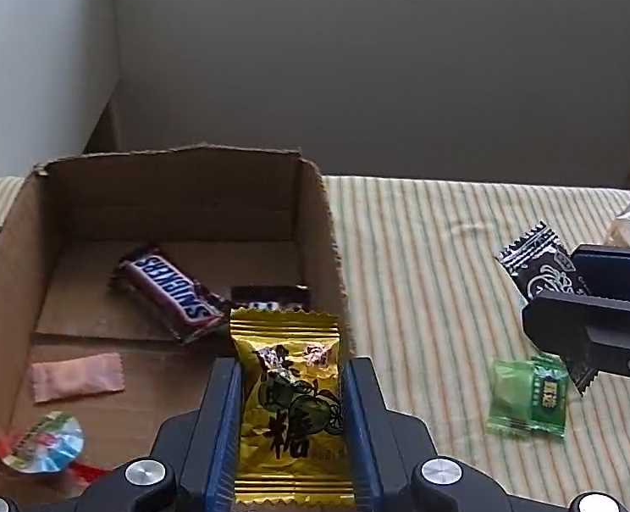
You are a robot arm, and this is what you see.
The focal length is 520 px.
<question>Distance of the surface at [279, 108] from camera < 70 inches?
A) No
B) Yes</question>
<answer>B) Yes</answer>
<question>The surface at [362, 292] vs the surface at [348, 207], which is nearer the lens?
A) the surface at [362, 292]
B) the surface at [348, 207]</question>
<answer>A) the surface at [362, 292]</answer>
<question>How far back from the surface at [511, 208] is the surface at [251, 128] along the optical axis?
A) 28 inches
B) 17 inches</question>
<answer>B) 17 inches</answer>
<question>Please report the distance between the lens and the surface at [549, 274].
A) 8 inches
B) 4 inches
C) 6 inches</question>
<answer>C) 6 inches</answer>
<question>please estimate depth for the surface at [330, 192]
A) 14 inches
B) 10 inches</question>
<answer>A) 14 inches</answer>
